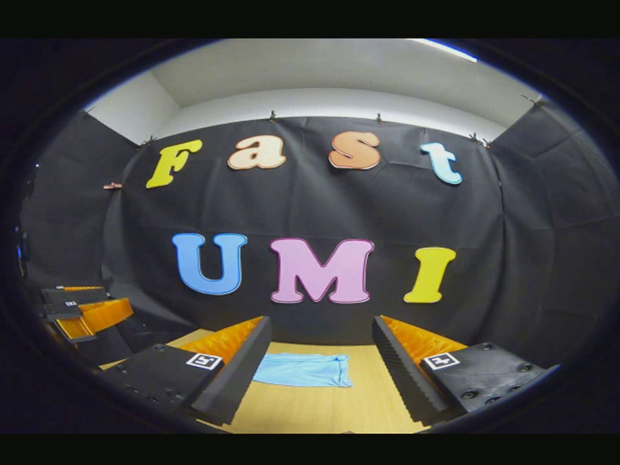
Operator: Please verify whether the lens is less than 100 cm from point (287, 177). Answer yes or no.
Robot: yes
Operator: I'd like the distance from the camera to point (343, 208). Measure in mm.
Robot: I'd say 662 mm.
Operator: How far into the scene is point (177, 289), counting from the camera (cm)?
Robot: About 66.1 cm.
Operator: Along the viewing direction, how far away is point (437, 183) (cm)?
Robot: Estimated at 62.6 cm.
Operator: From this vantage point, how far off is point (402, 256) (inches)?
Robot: 25.5 in from the camera.
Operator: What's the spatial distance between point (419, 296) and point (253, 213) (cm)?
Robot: Estimated: 73.4 cm.
